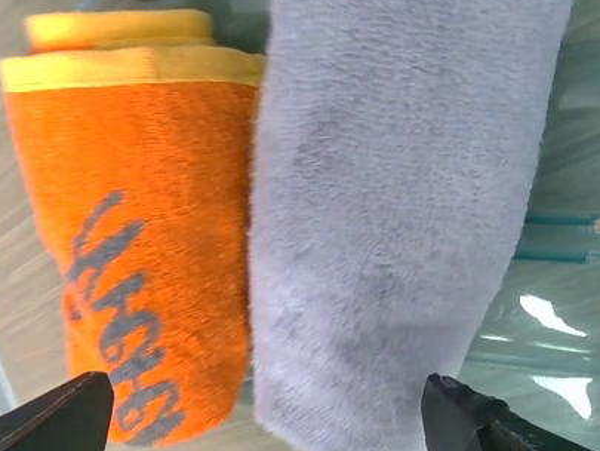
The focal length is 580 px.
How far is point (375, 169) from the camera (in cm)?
13.4
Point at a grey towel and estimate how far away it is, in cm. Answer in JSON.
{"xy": [409, 82], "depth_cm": 12.5}
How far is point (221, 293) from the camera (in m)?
0.198
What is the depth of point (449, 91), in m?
0.125
